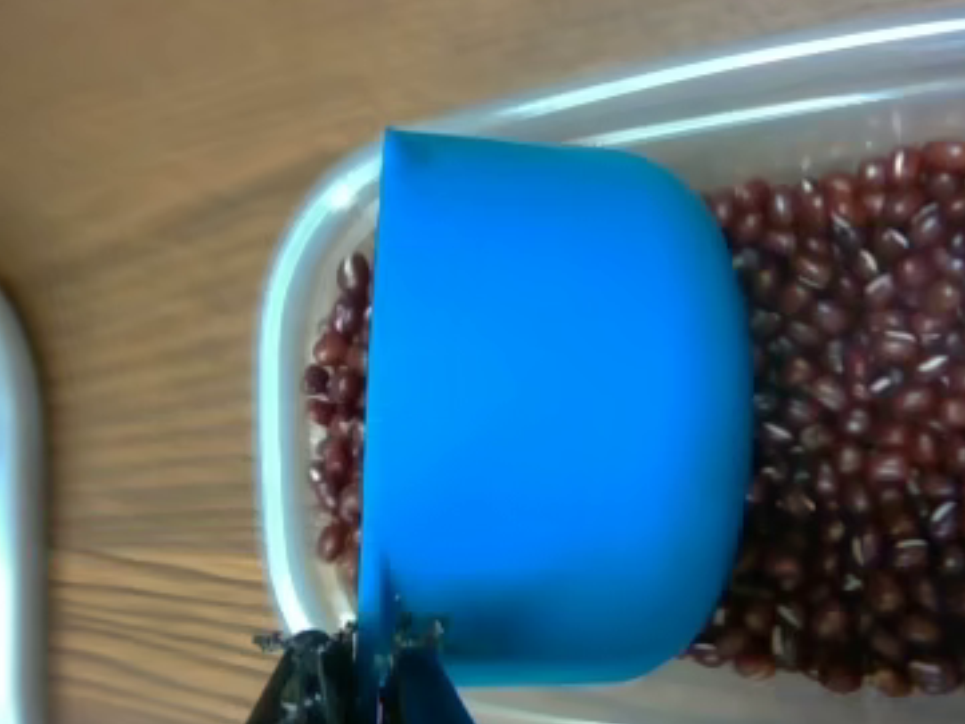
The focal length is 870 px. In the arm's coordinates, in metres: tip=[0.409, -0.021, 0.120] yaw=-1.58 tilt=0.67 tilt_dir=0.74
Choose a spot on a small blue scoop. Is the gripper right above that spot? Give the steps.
Small blue scoop: pixel (493, 484)
Where the gripper would land: (640, 532)
Error right in the image ~ 0.010 m, after correcting for the viewing angle (in raw pixels, the point is left of the landing spot)
Error up in the image ~ 0.021 m
Image right, in the arm's axes = (cos(yaw), sin(yaw)) = (cos(-1.58), sin(-1.58)) = (-0.009, -1.000)
Image up, in the arm's axes = (-sin(yaw), cos(yaw)) = (1.000, -0.009)
Move = error right * image right + error up * image up = 0.010 * (-0.009, -1.000) + 0.021 * (1.000, -0.009) = (0.021, -0.010) m
Goal = tip + move = (0.409, -0.021) + (0.021, -0.010) = (0.430, -0.031) m
Distance to move = sqrt(0.021**2 + (-0.010)**2) = 0.023 m
Lined up (within 0.02 m)? 0.023 >= 0.02, so no
